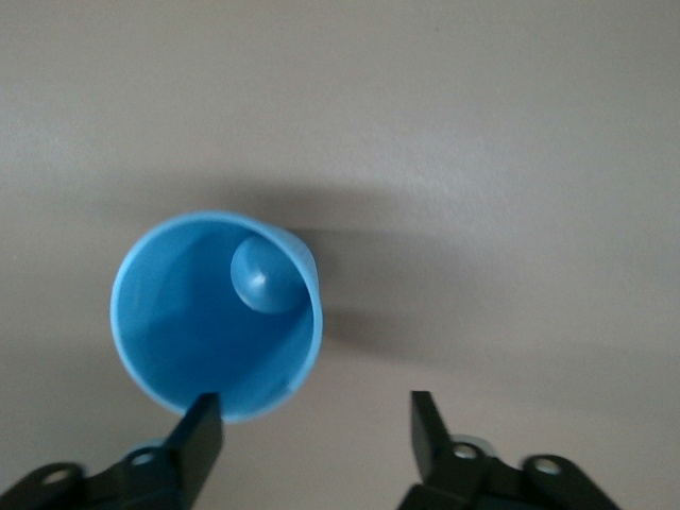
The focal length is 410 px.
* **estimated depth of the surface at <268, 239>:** 0.255 metres
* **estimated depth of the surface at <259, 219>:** 0.254 metres
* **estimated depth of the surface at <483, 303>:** 0.255 metres
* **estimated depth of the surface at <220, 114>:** 0.245 metres
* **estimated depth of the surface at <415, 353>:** 0.262 metres
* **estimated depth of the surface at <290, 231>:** 0.253 metres
